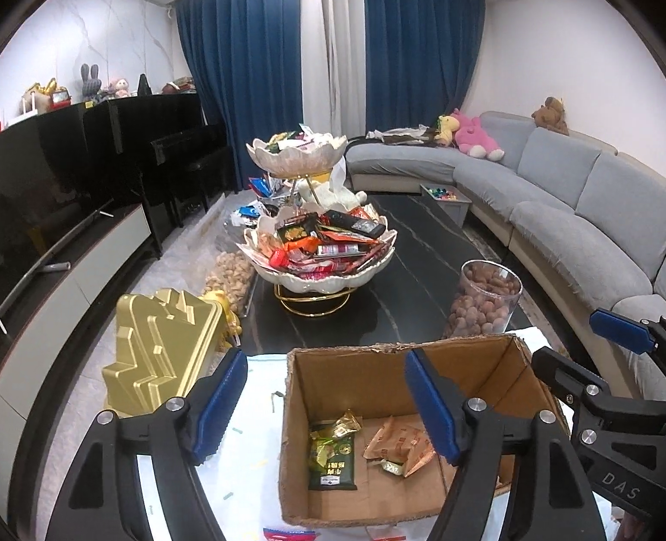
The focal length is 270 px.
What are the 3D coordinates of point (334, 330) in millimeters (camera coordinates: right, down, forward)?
(3, 101, 442)

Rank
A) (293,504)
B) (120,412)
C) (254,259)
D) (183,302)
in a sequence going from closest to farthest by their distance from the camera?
(293,504), (120,412), (183,302), (254,259)

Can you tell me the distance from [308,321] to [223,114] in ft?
7.998

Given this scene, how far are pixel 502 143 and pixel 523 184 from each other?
745 mm

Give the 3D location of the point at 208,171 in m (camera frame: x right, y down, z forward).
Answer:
(-0.938, -0.767, 1.773)

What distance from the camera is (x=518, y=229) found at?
3.312 feet

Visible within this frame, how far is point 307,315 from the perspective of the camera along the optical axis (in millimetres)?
468

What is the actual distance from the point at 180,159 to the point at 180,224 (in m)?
0.555

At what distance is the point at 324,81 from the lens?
6.324 feet

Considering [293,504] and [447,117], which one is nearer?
[293,504]

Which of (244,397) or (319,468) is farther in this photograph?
(244,397)

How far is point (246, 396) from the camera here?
33.1 cm

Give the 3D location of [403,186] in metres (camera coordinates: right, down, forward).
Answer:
(0.494, -0.592, 1.751)

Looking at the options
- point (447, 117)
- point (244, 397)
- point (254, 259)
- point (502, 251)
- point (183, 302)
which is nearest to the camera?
point (183, 302)

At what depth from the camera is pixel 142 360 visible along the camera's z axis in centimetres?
21.1

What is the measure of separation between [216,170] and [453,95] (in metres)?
2.327

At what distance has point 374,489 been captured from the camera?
21.9cm

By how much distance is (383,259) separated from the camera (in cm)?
42.4

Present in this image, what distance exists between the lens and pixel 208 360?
279mm

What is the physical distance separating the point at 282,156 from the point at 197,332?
30.7cm

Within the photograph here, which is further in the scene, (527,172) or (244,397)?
(527,172)

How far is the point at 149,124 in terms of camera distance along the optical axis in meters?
1.364

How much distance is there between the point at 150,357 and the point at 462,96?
299.1 centimetres
